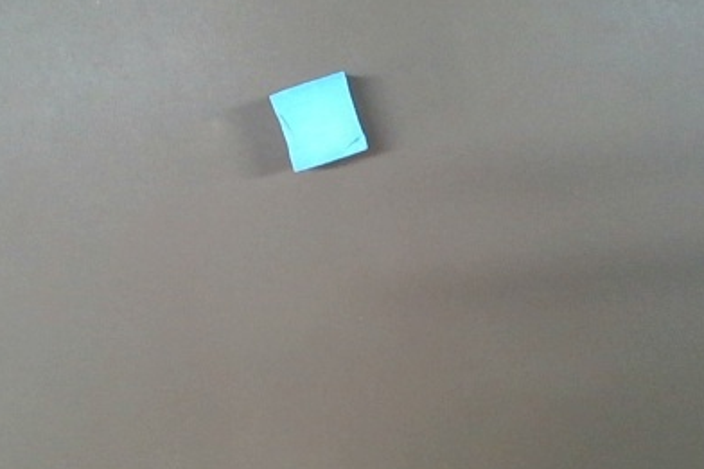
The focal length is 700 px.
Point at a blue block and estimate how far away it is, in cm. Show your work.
Pixel: (315, 112)
Endpoints: (306, 83), (331, 161)
Apparent size = √((331 - 306)² + (161 - 83)²) = 82 px
Real size ≈ 6.6 cm
Distance from the camera = focal length × real size / apparent size = 700 × 6.6 / 82 = 56.3 cm
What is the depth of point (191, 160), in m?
0.599
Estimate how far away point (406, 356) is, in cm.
62.5
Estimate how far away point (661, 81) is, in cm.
56.2
